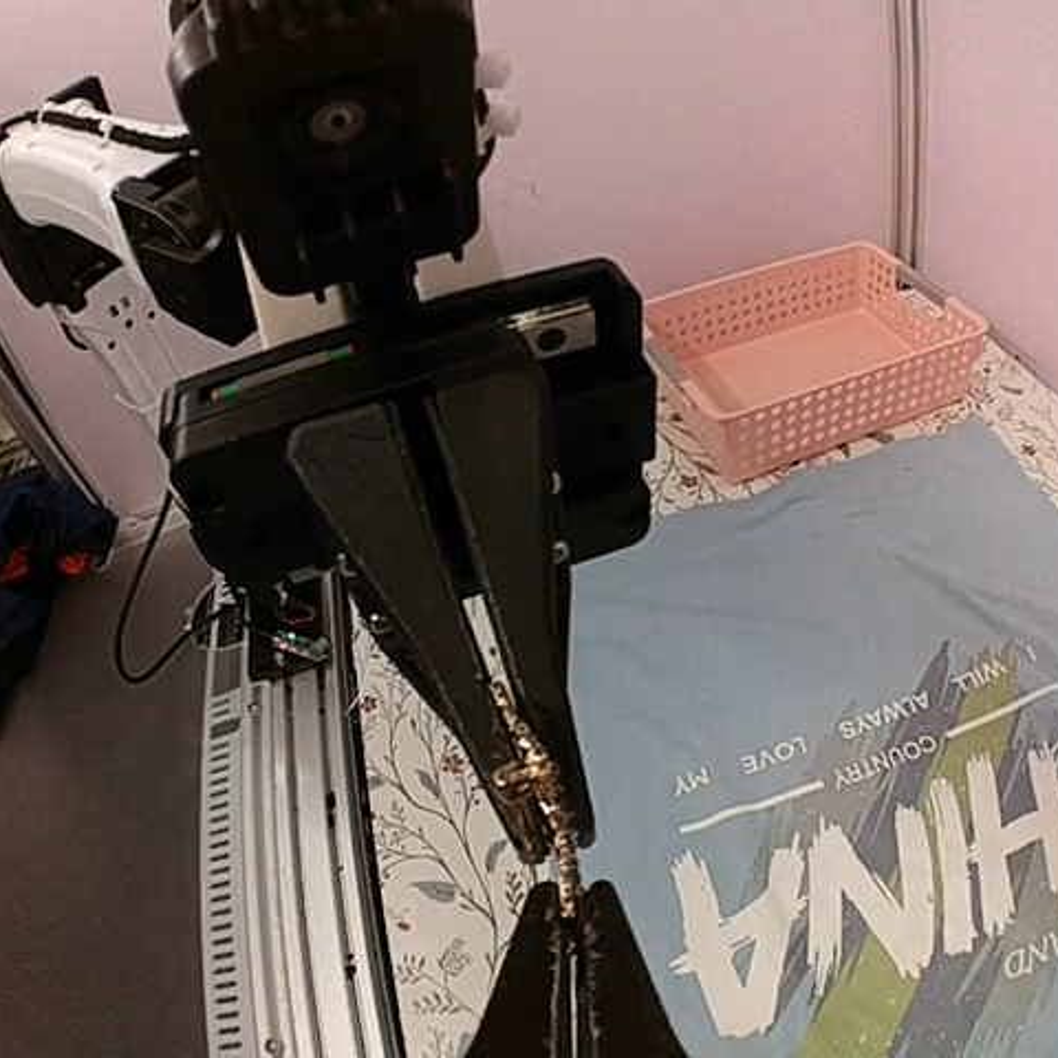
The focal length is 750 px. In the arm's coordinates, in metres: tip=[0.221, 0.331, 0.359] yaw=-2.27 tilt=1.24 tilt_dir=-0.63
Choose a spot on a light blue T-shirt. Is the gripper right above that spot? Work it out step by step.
Light blue T-shirt: pixel (924, 805)
Where the gripper would land: below the image
Error right in the image: about 0.157 m
Error up in the image: about 0.138 m
Image right, in the arm's axes = (cos(yaw), sin(yaw)) = (cos(-2.27), sin(-2.27)) = (-0.644, -0.765)
Image up, in the arm's axes = (-sin(yaw), cos(yaw)) = (0.765, -0.644)
Move = error right * image right + error up * image up = 0.157 * (-0.644, -0.765) + 0.138 * (0.765, -0.644) = (0.004, -0.209) m
Goal = tip + move = (0.221, 0.331) + (0.004, -0.209) = (0.225, 0.122) m
Distance to move = sqrt(0.004^2 + (-0.209)^2) = 0.209 m
Lined up (within 0.02 m)? 0.209 >= 0.02, so no
